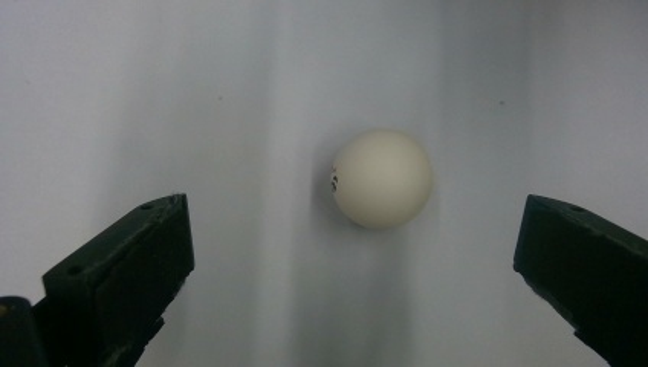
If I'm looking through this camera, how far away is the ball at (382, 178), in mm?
119 millimetres
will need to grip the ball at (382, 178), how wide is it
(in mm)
38 millimetres
